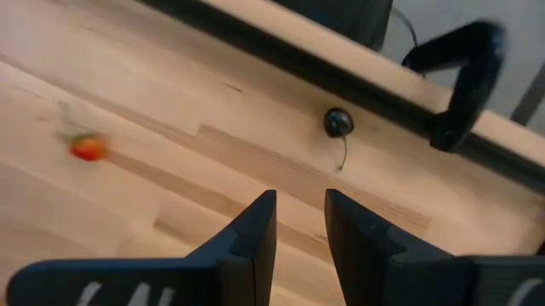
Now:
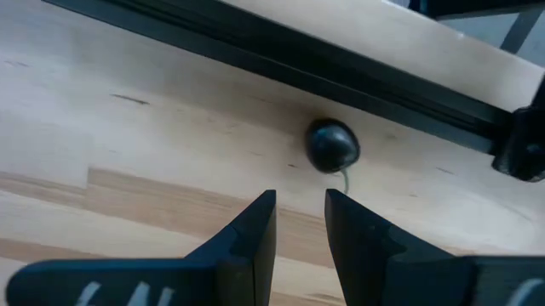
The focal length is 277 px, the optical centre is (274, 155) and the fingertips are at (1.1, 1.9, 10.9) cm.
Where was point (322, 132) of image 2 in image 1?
[333, 115]
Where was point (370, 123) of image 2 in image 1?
[362, 116]
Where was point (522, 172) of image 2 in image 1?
[444, 146]
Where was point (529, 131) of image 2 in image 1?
[447, 124]
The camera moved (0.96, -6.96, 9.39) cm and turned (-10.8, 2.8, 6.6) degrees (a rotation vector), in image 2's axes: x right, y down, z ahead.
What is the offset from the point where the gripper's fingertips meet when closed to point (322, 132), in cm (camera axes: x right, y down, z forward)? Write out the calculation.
Match in image 1: (333, 115)
Lens distortion: small
Without the rotation = (333, 115) rotated by (10.8, -2.8, -6.6) degrees = (313, 54)
Disparity in y = 54 - 132 = -78 px
Pixels from centre = 54 - 155 = -101 px
Depth = (focal length * move down - pixels from centre * move ahead) / disparity = (277 * (-6.96) - (-101) * 9.39) / (-78) = (-1927.92 - (-948.39)) / (-78) = -979.53 / (-78) = 12.6 cm
Right of the camera = (x - centre x) * depth / focal length = (322 - 274) * 12.6 / 277 = 2.2 cm
Down from the camera = (y - centre y) * depth / focal length = (132 - 155) * 12.6 / 277 = -1.0 cm
Offset = (right, down, depth) - fingertips = (2.2, -1.0, 12.6) - (1.1, 1.9, 10.9) = (1.1, -2.9, 1.7) cm
If I closed now, would that point be between the fingertips? no
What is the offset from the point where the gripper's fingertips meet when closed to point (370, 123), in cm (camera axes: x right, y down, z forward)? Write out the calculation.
Match in image 1: (362, 116)
Lens distortion: small
Without the rotation = (362, 116) rotated by (10.8, -2.8, -6.6) degrees = (343, 52)
Disparity in y = 52 - 123 = -71 px
Pixels from centre = 52 - 155 = -103 px
Depth = (focal length * move down - pixels from centre * move ahead) / disparity = (277 * (-6.96) - (-103) * 9.39) / (-71) = (-1927.92 - (-967.17)) / (-71) = -960.75 / (-71) = 13.5 cm
Right of the camera = (x - centre x) * depth / focal length = (370 - 274) * 13.5 / 277 = 4.7 cm
Down from the camera = (y - centre y) * depth / focal length = (123 - 155) * 13.5 / 277 = -1.6 cm
Offset = (right, down, depth) - fingertips = (4.7, -1.6, 13.5) - (1.1, 1.9, 10.9) = (3.6, -3.5, 2.6) cm
If I closed now, would that point be between the fingertips? no
